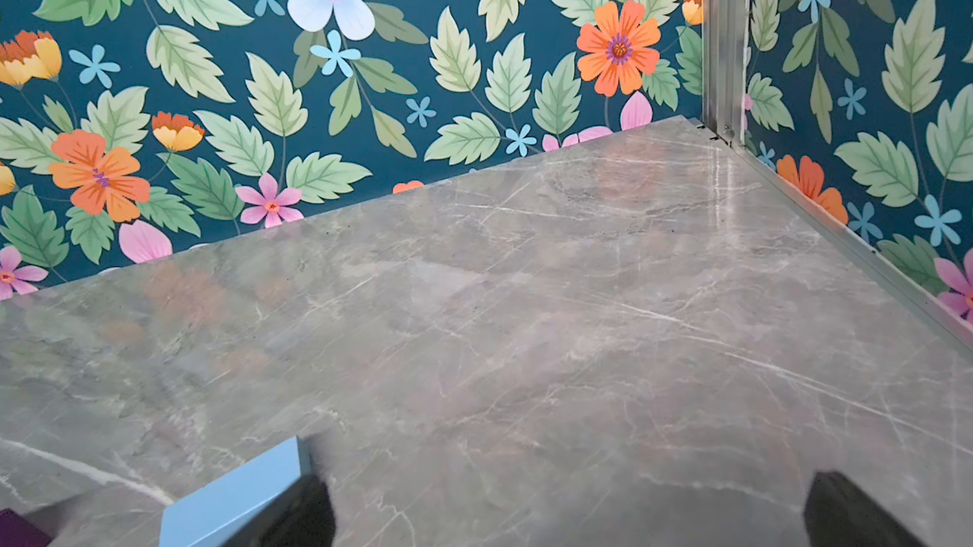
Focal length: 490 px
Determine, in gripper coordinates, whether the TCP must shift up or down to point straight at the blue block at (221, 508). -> down
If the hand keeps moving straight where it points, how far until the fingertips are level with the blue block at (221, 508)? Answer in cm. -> 8.6cm
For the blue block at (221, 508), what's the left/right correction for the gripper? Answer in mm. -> left by 155mm
